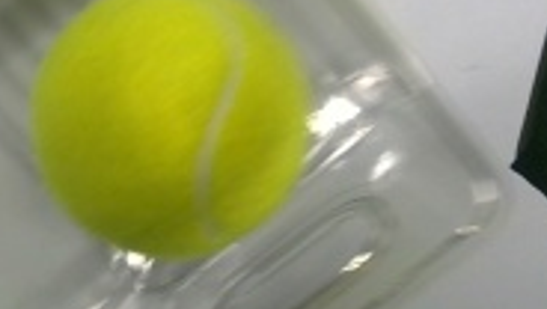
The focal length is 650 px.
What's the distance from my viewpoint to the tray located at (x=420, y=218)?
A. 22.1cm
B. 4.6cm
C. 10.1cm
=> A.
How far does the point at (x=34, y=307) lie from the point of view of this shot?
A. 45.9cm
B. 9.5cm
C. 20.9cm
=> C.
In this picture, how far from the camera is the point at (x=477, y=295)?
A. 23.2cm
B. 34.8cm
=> A.
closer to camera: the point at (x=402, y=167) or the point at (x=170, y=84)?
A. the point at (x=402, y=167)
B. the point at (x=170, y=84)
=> B.
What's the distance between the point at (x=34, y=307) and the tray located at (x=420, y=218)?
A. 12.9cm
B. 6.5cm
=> A.
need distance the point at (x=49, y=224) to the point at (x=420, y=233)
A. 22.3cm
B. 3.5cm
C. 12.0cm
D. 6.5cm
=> C.
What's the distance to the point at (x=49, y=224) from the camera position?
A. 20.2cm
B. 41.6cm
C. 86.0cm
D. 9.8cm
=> A.
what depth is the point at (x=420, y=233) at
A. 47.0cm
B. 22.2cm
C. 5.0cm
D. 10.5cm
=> B.
